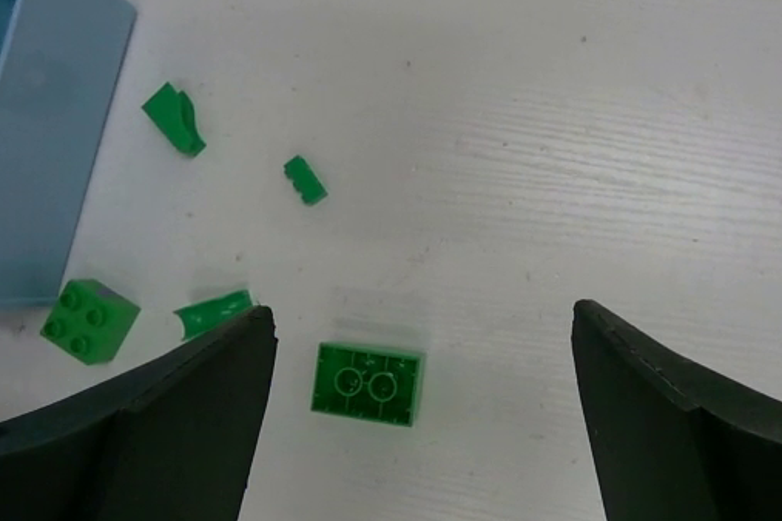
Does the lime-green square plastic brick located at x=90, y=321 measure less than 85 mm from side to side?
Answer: yes
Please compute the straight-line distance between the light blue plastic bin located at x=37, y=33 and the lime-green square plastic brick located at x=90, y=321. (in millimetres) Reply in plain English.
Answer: I'd say 133 mm.
